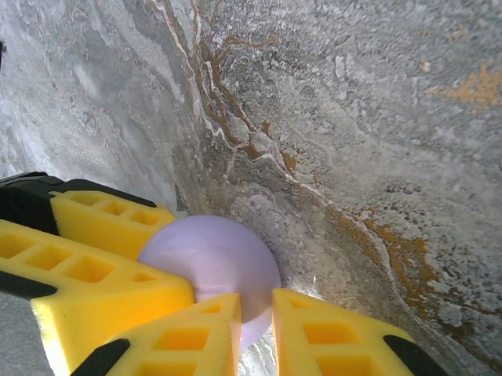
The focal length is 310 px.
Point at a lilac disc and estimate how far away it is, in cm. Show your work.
Position in the image: (212, 251)
Edge pixels: (197, 298), (253, 232)
Size in the image = sqrt((253 - 197)^2 + (298 - 232)^2) = 87 px
Real size: about 2.7 cm
Distance from the camera = focal length * real size / size in the image = 310 * 2.7 / 87 = 9.6 cm
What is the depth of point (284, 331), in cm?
6.7
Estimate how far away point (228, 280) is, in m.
0.092
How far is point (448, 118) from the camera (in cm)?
6.1
